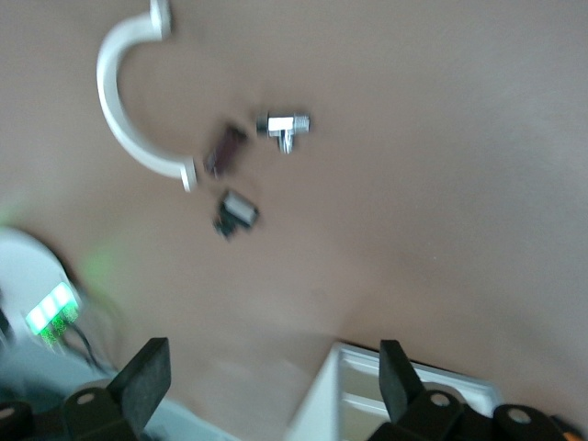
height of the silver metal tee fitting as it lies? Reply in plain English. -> It stands 20 millimetres high.
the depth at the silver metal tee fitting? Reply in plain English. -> The depth is 381 millimetres.
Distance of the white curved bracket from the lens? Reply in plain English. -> Somewhere near 349 millimetres.
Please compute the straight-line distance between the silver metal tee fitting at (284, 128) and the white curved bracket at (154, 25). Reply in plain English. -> I'd say 161 millimetres.
